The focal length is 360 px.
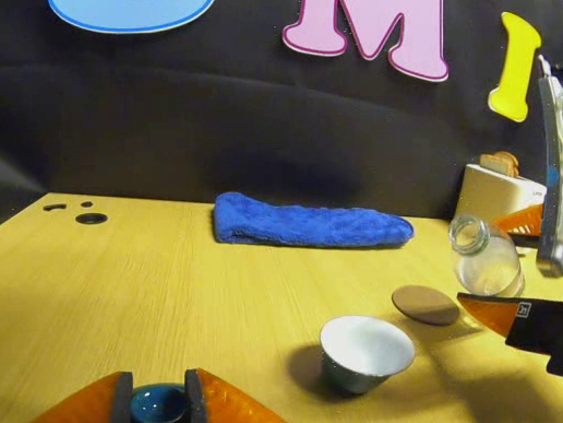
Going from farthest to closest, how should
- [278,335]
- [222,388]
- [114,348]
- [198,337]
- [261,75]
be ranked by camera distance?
[261,75]
[278,335]
[198,337]
[114,348]
[222,388]

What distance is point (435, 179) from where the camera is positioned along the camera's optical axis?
0.74 metres

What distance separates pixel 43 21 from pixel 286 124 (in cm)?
47.8

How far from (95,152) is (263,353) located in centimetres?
50.8

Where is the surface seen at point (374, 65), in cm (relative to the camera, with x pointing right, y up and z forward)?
(20.0, 29.9, 59.1)

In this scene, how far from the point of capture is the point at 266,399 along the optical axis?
226mm

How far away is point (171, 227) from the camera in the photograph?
1.775 feet

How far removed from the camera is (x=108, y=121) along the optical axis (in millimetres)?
536

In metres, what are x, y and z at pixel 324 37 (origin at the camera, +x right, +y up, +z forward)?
(0.104, 0.337, 0.546)

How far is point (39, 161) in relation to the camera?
53.8 cm

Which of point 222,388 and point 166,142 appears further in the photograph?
point 166,142

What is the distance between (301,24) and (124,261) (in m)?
0.52

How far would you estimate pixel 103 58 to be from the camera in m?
0.47

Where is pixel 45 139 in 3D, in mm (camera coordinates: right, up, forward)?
(-426, 160, 518)

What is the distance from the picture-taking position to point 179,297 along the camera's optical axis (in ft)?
1.13

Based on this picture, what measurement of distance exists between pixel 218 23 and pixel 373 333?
0.54 meters

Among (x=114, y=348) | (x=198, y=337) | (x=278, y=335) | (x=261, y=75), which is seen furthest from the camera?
(x=261, y=75)

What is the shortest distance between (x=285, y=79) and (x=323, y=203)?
29.0 centimetres

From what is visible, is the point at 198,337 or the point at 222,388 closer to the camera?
the point at 222,388

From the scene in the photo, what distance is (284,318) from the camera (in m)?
0.34

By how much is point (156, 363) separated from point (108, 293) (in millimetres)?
124

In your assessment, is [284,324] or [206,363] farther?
[284,324]

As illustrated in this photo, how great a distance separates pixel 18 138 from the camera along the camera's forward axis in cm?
49.7
